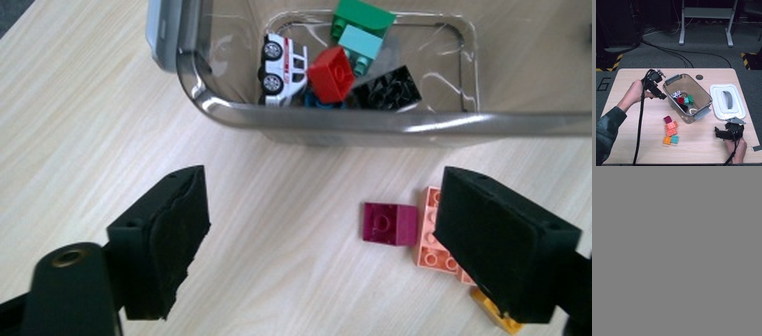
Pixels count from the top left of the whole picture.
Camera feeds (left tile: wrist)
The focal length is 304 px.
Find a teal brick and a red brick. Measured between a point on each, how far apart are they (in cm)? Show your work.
Teal brick: at (359, 42), depth ≈ 24.1 cm
Red brick: at (333, 73), depth ≈ 23.1 cm
Offset across the image ≈ 3.6 cm
Depth offset = 24.1 − 23.1 = 1.0 cm
Distance = √(offset across the image² + depth offset²) = √(3.6² + 1.0²) = 3.7 cm
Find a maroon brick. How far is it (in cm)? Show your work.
Location: (387, 223)
Opposite edges: (363, 222), (416, 226)
Span in pixels = √((416 − 363)² + (226 − 222)²) = 53 px
Physical span ≈ 4.2 cm
Depth = focal length × physical span ÷ span in pixels = 304 × 4.2 ÷ 53 = 24.1 cm
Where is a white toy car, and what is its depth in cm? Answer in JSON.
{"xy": [284, 63], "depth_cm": 23.3}
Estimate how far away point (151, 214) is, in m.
0.068
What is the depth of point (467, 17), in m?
0.280
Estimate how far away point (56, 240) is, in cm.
26.5
